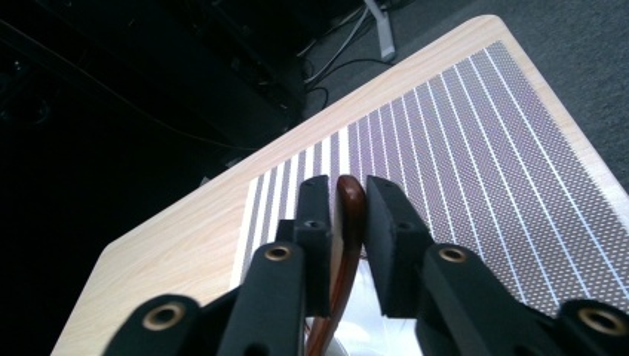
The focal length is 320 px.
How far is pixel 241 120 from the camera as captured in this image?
161.1 cm

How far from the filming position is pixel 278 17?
6.573 ft

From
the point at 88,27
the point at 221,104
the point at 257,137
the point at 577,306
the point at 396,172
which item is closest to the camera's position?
the point at 577,306

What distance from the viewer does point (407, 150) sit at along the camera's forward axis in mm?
266

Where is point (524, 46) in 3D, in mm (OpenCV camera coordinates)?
(691, -431, 1050)

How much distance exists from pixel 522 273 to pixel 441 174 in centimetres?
8.5

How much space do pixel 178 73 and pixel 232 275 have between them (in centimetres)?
129.6

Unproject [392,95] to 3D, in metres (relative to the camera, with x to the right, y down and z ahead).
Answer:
(0.077, -0.080, 0.316)

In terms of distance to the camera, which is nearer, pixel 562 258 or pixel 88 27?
pixel 562 258

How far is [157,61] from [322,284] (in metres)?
1.514

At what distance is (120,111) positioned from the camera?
1.347 meters

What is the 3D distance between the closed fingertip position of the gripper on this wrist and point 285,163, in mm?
274

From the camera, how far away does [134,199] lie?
1.408 metres

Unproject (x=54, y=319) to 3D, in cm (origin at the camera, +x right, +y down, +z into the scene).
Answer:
(-84.8, 46.4, 104.6)

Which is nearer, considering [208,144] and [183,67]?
[183,67]

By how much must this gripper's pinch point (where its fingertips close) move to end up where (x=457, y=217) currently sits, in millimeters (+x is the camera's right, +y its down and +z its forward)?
(84, 19, 95)

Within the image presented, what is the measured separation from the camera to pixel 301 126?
15.84 inches

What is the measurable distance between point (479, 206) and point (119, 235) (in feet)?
4.746

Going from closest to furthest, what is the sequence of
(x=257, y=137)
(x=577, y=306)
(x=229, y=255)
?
(x=577, y=306) → (x=229, y=255) → (x=257, y=137)

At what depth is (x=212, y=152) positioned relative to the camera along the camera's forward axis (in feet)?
5.401

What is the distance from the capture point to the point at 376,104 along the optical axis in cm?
32.6

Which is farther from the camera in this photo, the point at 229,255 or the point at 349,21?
the point at 349,21

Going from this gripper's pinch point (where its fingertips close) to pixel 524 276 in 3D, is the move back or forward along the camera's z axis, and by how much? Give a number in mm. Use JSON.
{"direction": "forward", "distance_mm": 54}

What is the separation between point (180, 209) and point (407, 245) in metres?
0.508

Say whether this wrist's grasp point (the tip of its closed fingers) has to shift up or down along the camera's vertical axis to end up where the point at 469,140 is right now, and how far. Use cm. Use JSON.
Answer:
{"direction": "up", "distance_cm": 3.4}

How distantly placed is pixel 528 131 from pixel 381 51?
1486mm

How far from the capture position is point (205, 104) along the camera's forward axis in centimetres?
150.2
